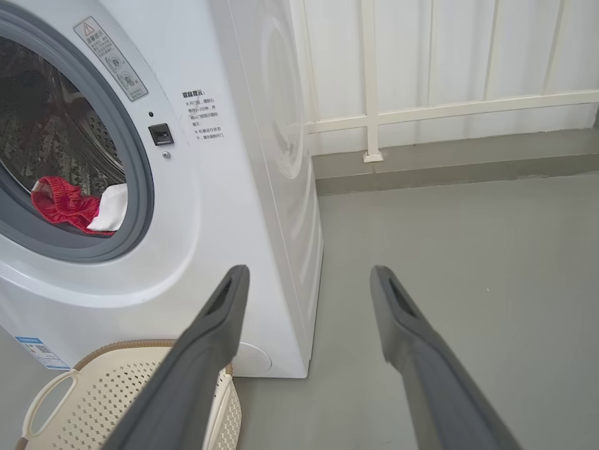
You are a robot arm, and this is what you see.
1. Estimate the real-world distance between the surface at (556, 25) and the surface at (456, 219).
Approximately 25 in.
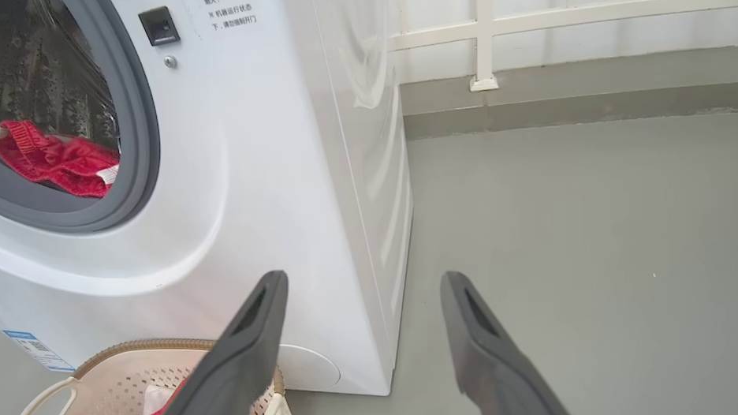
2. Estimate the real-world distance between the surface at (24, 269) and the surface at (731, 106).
Approximately 50 in.
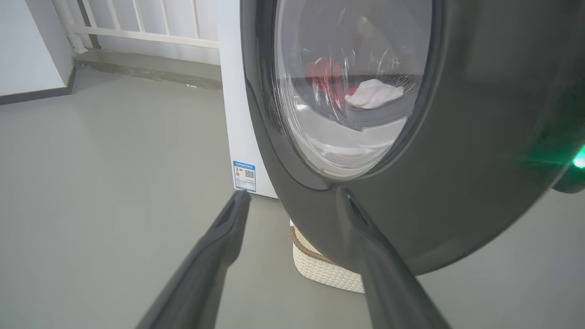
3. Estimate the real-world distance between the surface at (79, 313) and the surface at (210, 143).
Approximately 23 in.
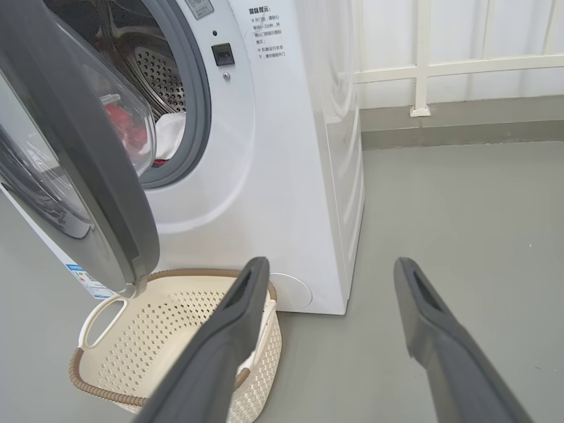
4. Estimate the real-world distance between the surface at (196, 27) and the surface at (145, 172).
Approximately 10 in.
